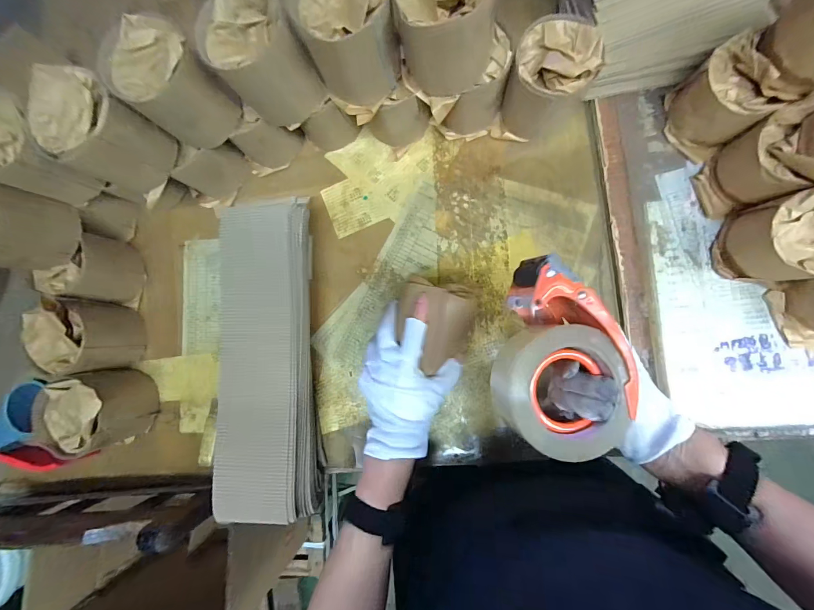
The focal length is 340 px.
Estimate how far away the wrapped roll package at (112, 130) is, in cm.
40.6
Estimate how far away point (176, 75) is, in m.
0.355
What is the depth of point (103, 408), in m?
0.442
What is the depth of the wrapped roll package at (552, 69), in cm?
43.2
